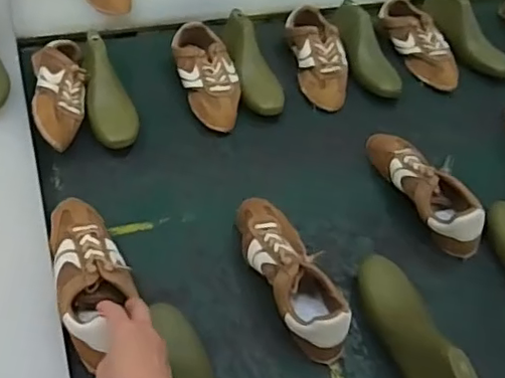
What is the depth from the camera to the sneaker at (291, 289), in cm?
71.2
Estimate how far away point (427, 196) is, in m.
0.795
